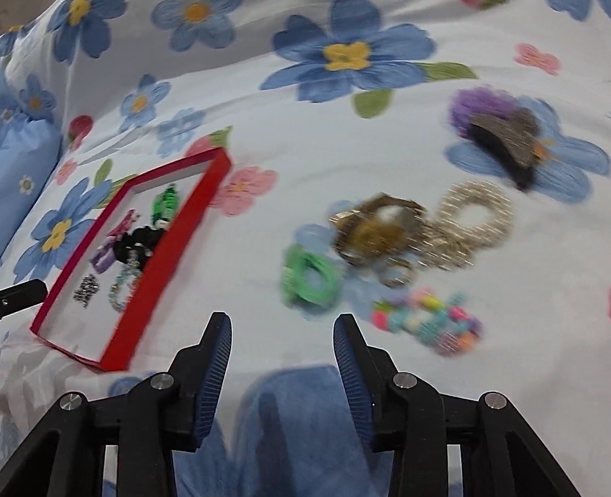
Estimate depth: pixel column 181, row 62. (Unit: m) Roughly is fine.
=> 0.51 meters.
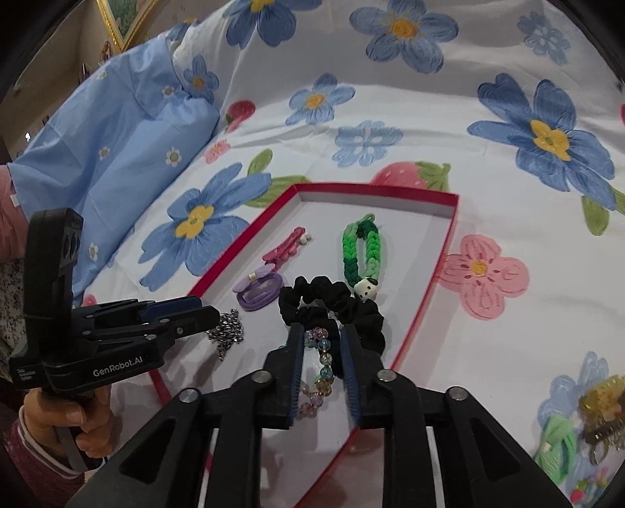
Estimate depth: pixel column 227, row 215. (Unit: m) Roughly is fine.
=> 0.33 meters.
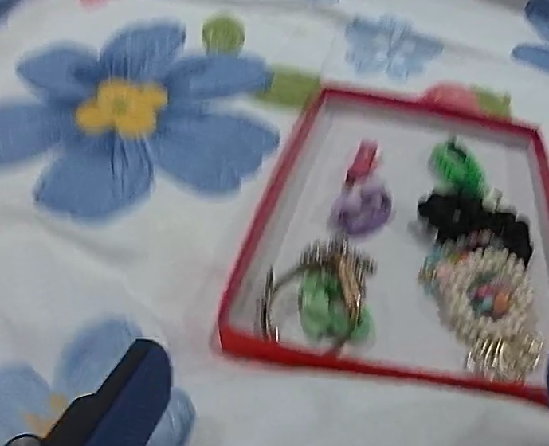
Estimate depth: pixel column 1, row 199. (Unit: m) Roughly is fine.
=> 0.32 meters.
